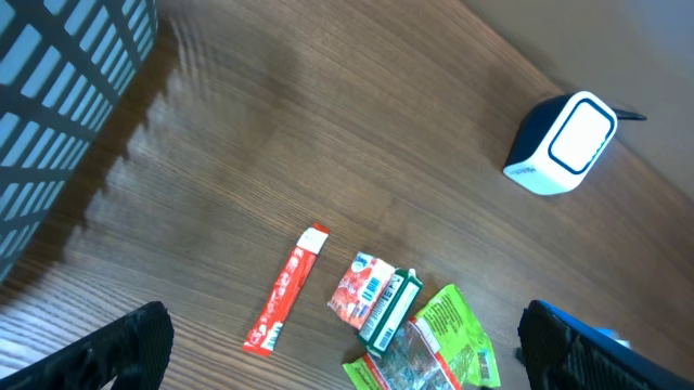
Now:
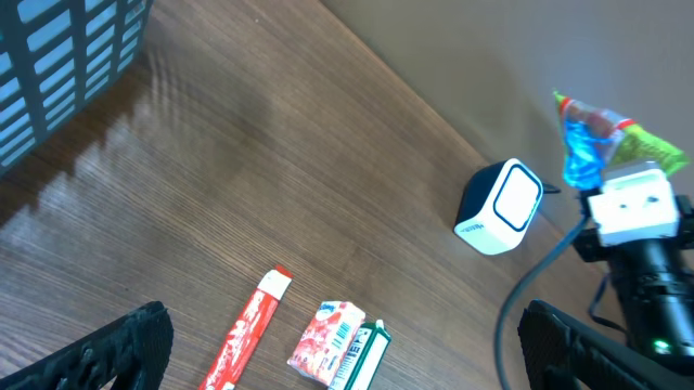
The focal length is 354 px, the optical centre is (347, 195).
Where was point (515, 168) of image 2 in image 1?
[583, 103]
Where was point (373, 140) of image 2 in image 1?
[414, 79]
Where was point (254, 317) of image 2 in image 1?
[295, 270]
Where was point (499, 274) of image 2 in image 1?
[552, 213]
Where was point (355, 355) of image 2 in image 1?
[387, 300]
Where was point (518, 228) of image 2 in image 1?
[578, 170]
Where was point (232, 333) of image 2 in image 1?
[277, 283]
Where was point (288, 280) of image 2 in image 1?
[325, 235]
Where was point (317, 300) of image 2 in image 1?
[353, 250]
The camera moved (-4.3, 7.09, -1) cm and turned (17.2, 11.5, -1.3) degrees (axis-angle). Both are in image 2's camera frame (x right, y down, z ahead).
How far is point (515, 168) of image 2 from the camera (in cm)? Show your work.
In image 1: (583, 103)
Lens distortion: small
Without the rotation = (583, 103) rotated by (-17.2, -11.5, 1.3) degrees = (487, 219)
Shift in y = 219 - 168 = 51 px
Pixels from centre = 219 - 195 = 24 px
Depth = (focal length · move down - pixels from centre · move ahead) / shift = (354 · 7.09 - 24 · (-1)) / 51 = (2509.86 - (-24)) / 51 = 2533.86 / 51 = 49.7 cm
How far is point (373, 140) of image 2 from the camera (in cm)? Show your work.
In image 1: (414, 79)
Lens distortion: small
Without the rotation = (414, 79) rotated by (-17.2, -11.5, 1.3) degrees = (341, 191)
Shift in y = 191 - 140 = 51 px
Pixels from centre = 191 - 195 = -4 px
Depth = (focal length · move down - pixels from centre · move ahead) / shift = (354 · 7.09 - (-4) · (-1)) / 51 = (2509.86 - 4) / 51 = 2505.86 / 51 = 49.1 cm
